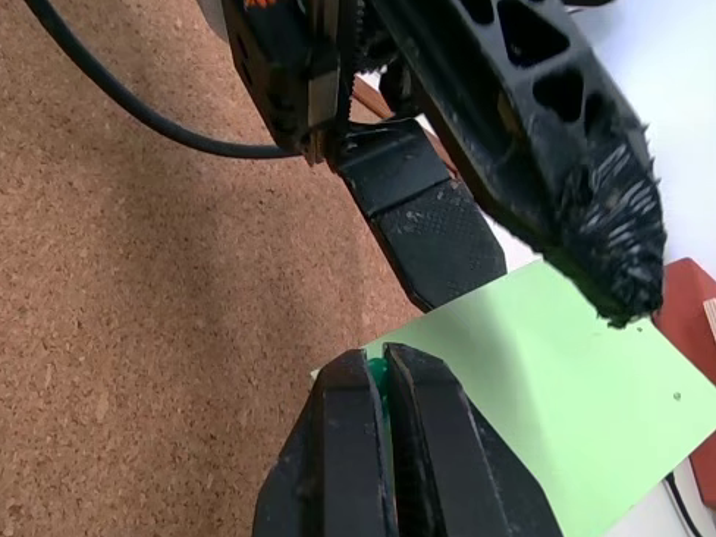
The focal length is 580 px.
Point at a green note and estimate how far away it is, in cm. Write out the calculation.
Location: (564, 388)
Endpoints: (465, 295), (658, 484)
Apparent size = sqrt((658 - 465)^2 + (484 - 295)^2) = 270 px
Actual size: about 5.5 cm
Distance = focal length * actual size / apparent size = 580 * 5.5 / 270 = 11.8 cm
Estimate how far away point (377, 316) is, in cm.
26.9
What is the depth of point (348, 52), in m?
0.114
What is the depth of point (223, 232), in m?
0.223
